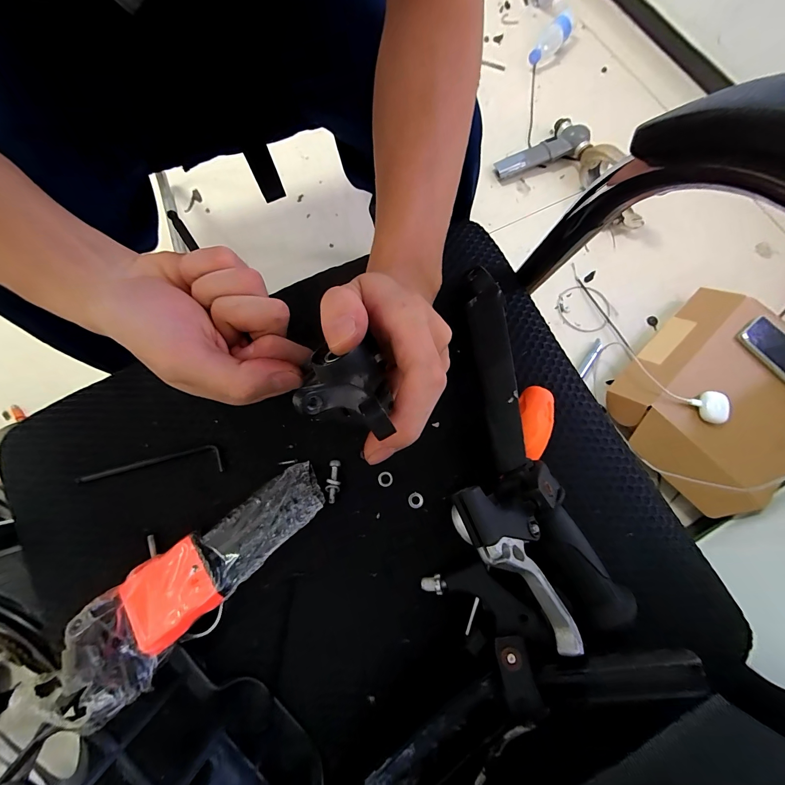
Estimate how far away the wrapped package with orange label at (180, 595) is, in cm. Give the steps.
Opposite edges: (43, 720), (304, 462)
Actual span ~ 24.6 cm
Span in the image = sqrt((304 - 43)**2 + (720 - 462)**2) = 367 px
Focal length ~ 340 px
Depth = focal length * actual span / span in the image = 340 * 24.6 / 367 = 22.8 cm
